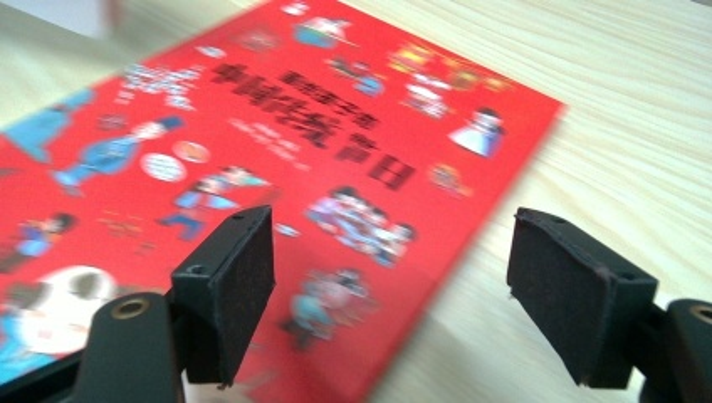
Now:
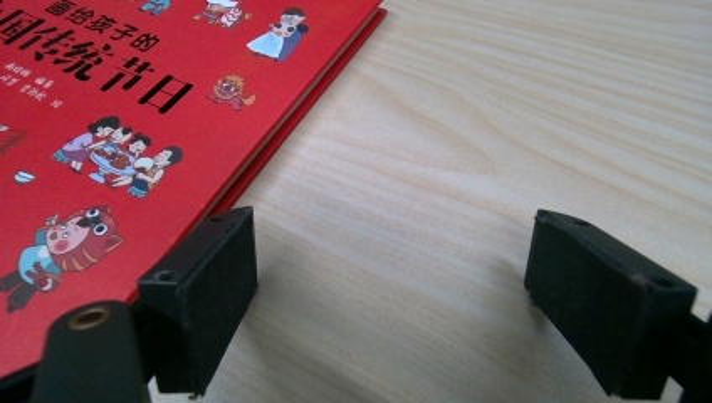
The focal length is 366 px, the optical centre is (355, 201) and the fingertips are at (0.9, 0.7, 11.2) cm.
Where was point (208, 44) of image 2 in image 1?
[419, 132]
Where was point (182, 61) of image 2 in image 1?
[399, 144]
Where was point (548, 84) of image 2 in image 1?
out of view
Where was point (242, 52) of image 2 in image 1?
[450, 144]
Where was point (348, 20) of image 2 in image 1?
[536, 128]
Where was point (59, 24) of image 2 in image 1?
[291, 93]
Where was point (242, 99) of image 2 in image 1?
[457, 189]
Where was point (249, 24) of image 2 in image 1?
[452, 118]
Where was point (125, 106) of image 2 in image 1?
[359, 178]
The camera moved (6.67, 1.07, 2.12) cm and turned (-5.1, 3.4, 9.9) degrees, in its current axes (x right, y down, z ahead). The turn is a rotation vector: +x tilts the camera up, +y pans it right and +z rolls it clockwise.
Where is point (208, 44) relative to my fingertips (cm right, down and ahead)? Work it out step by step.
Match in image 1: (419, 132)
Lens distortion: small
Without the rotation = (419, 132) rotated by (5.1, -3.4, -9.9) degrees = (382, 90)
Disparity in x = 382 - 208 = 174 px
Pixels from centre = 382 - 355 = 27 px
Depth = (focal length * move right - pixels from centre * move ahead) / disparity = (366 * 6.67 - 27 * 2.12) / 174 = (2441.22 - 57.24) / 174 = 2383.98 / 174 = 13.7 cm
Right of the camera = (x - centre x) * depth / focal length = (208 - 355) * 13.7 / 366 = -5.5 cm
Down from the camera = (y - centre y) * depth / focal length = (44 - 201) * 13.7 / 366 = -5.9 cm
From the fingertips = (right, down, depth) - fingertips = (-5.5, -5.9, 13.7) - (0.9, 0.7, 11.2) = (-6.4, -6.6, 2.5) cm
Would closing now pinch that exact spot? no
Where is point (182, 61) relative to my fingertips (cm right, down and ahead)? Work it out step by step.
Match in image 1: (399, 144)
Lens distortion: small
Without the rotation = (399, 144) rotated by (5.1, -3.4, -9.9) degrees = (364, 106)
Disparity in x = 364 - 182 = 182 px
Pixels from centre = 364 - 355 = 9 px
Depth = (focal length * move right - pixels from centre * move ahead) / disparity = (366 * 6.67 - 9 * 2.12) / 182 = (2441.22 - 19.08) / 182 = 2422.14 / 182 = 13.3 cm
Right of the camera = (x - centre x) * depth / focal length = (182 - 355) * 13.3 / 366 = -6.3 cm
Down from the camera = (y - centre y) * depth / focal length = (61 - 201) * 13.3 / 366 = -5.1 cm
From the fingertips = (right, down, depth) - fingertips = (-6.3, -5.1, 13.3) - (0.9, 0.7, 11.2) = (-7.2, -5.8, 2.1) cm
Would closing now pinch that exact spot? no
